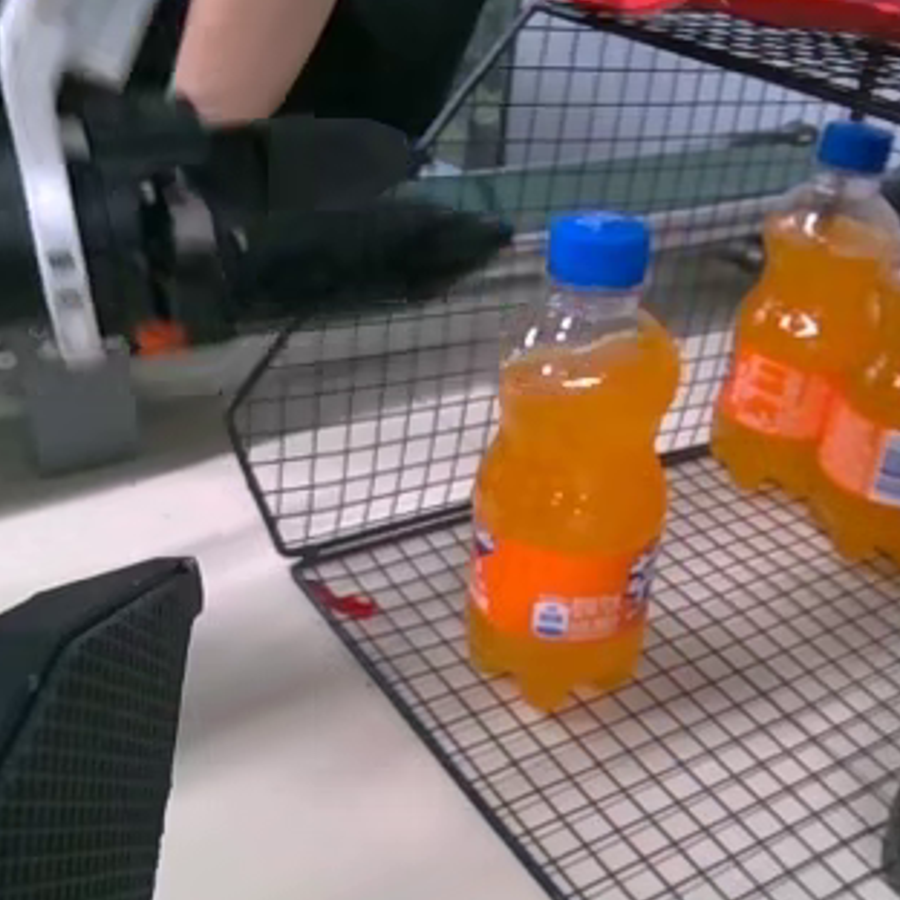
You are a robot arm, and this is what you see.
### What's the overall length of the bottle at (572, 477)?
164 mm.

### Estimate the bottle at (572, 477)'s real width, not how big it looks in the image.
57 mm.

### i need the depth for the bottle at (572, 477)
351 mm.

